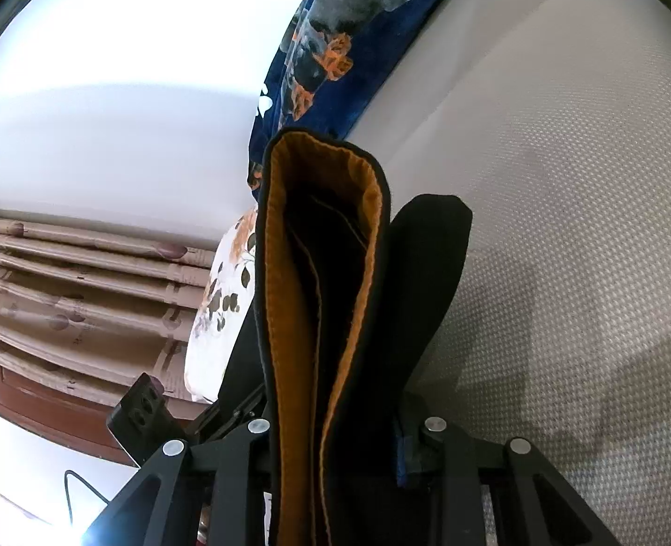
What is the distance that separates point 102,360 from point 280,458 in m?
1.211

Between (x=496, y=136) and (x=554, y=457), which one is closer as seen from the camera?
(x=554, y=457)

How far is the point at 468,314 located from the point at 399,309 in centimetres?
8.2

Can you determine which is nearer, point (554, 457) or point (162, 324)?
point (554, 457)

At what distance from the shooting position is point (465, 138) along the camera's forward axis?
17.5 centimetres

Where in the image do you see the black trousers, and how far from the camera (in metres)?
[419,278], 0.083 metres

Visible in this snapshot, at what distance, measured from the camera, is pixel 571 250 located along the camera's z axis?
0.094 metres

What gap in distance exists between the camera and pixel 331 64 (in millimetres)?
330

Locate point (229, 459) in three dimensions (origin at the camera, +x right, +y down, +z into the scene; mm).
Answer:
(-29, 50, 62)

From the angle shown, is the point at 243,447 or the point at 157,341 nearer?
the point at 243,447

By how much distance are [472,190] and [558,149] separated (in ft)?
0.216

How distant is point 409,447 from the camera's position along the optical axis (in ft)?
0.232

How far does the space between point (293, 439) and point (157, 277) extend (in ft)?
3.830

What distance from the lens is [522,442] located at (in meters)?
0.065

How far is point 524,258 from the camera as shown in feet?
0.388

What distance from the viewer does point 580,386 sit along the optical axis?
74mm

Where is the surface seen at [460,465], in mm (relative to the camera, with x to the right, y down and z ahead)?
(33, 51, 59)

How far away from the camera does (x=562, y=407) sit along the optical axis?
0.078 m
